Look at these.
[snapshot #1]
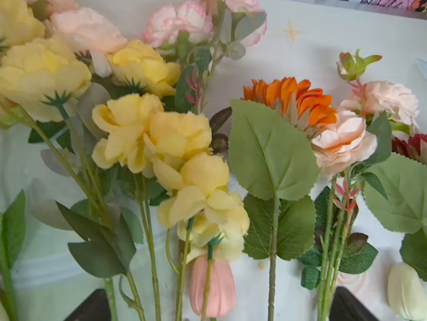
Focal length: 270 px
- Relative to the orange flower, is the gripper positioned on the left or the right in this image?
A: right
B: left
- B
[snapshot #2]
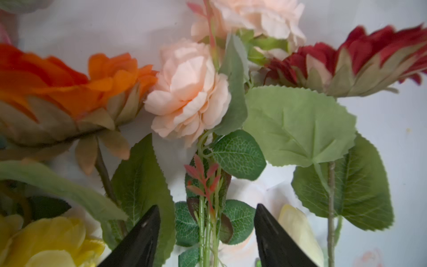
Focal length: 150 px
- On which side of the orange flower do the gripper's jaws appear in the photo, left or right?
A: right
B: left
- A
